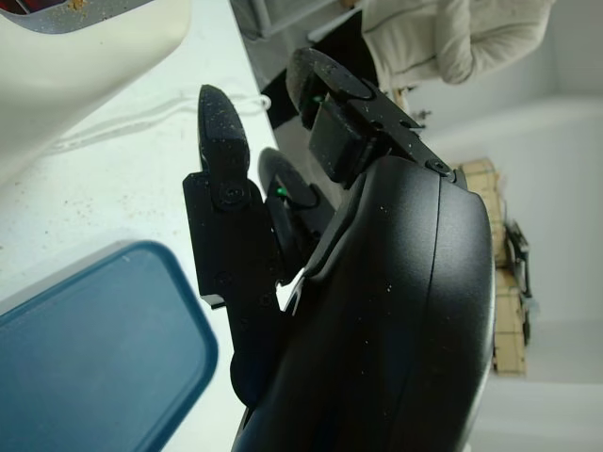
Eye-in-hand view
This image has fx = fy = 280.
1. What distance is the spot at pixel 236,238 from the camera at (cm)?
~7.8 cm
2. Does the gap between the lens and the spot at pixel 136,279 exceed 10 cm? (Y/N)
Y
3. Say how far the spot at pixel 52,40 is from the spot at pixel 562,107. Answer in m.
~2.971 m
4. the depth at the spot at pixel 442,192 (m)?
~0.076 m
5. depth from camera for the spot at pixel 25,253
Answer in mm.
~191 mm
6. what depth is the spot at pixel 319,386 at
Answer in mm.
~57 mm
